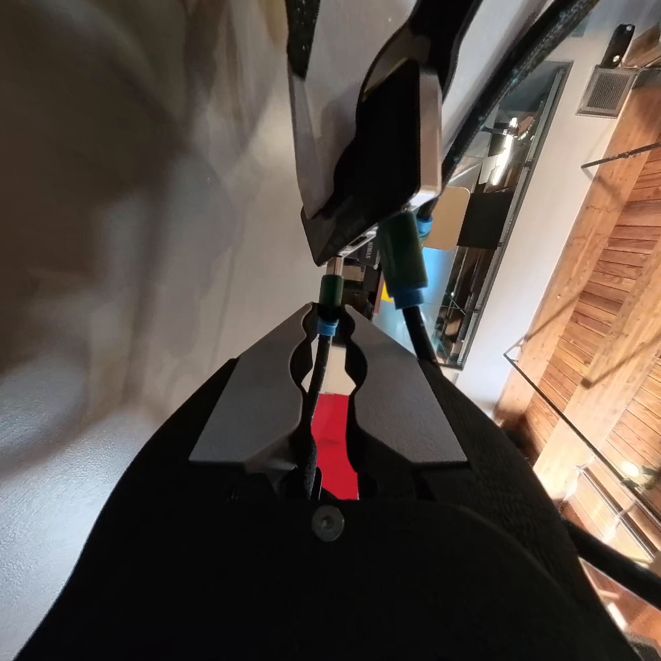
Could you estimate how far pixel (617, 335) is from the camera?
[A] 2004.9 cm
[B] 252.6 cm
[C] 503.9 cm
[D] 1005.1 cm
B

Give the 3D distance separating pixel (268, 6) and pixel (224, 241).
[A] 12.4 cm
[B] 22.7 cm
A

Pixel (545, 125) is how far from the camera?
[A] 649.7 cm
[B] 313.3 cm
B

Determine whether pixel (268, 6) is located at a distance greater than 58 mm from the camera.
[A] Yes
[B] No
A

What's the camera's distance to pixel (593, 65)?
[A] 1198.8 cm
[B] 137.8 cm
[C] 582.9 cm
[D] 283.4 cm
D

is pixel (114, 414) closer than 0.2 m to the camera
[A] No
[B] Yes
B

